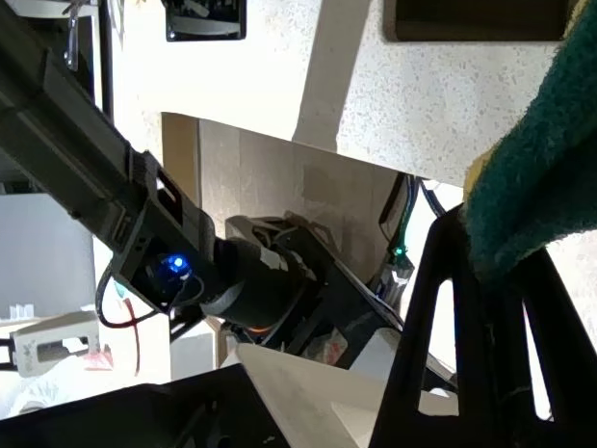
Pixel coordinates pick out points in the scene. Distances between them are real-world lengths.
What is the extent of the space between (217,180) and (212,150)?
6.71 inches

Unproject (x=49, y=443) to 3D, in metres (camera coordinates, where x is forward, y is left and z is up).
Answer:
(0.294, 0.108, -0.098)

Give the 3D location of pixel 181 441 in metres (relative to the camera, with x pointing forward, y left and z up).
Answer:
(0.319, 0.057, -0.108)

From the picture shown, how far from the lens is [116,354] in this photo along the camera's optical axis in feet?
5.112

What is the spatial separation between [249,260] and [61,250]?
1269 millimetres

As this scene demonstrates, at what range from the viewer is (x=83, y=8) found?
130.1 centimetres

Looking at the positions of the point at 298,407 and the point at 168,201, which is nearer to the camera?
the point at 298,407

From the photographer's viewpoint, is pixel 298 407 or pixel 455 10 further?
pixel 455 10

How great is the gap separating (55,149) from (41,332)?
1625 mm

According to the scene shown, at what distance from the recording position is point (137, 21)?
3.886 feet

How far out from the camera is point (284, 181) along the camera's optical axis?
106.31 inches

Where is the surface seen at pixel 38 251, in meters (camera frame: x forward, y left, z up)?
(1.758, 0.657, -0.076)

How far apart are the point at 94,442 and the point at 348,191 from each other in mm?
1970

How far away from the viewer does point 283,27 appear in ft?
2.249

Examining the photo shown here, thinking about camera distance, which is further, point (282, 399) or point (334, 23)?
point (334, 23)

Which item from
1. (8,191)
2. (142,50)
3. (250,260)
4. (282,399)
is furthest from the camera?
(8,191)

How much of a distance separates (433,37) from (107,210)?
0.308m

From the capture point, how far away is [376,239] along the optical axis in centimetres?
208.2

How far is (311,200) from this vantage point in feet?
8.164

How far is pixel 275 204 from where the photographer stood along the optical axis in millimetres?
2782

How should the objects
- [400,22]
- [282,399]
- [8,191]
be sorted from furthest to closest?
[8,191] > [400,22] > [282,399]

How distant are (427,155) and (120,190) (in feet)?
0.776

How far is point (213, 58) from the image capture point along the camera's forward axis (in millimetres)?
870
